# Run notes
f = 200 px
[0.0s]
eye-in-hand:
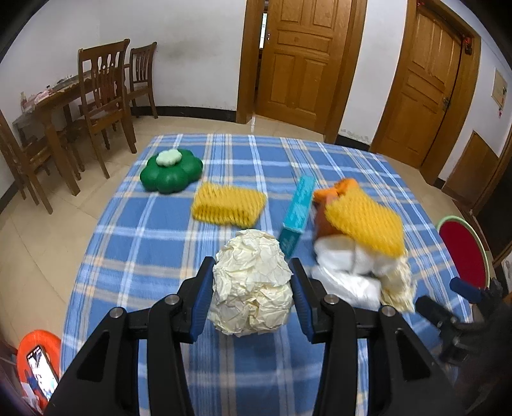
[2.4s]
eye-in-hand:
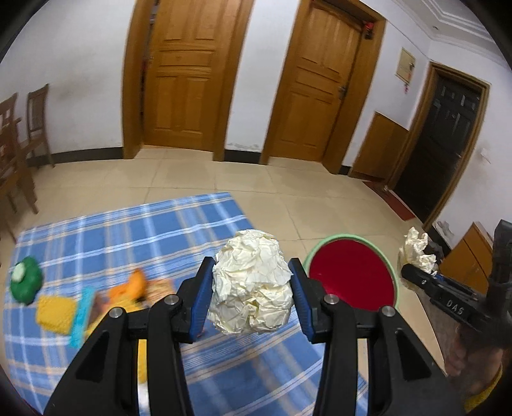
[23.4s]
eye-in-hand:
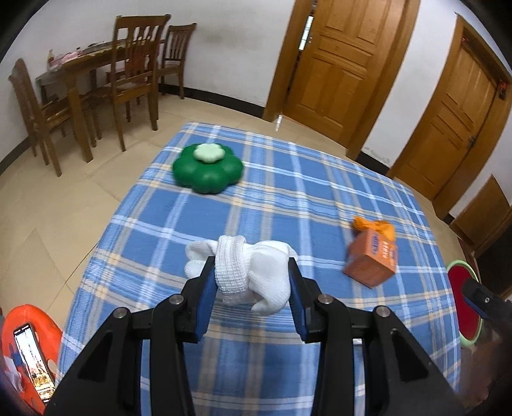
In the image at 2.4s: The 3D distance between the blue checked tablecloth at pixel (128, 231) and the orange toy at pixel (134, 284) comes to 153 millimeters.
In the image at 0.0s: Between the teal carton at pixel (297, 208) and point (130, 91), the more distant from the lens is point (130, 91).
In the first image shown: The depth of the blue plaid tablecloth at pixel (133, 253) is 189 millimeters.
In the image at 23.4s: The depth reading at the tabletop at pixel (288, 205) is 259 millimeters.
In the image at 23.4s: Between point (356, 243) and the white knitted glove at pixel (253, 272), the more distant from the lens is point (356, 243).
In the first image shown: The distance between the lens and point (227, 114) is 1798 millimeters.
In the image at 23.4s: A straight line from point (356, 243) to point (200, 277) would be 193 millimeters long.
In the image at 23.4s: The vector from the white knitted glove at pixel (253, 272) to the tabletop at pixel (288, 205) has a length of 168 millimeters.
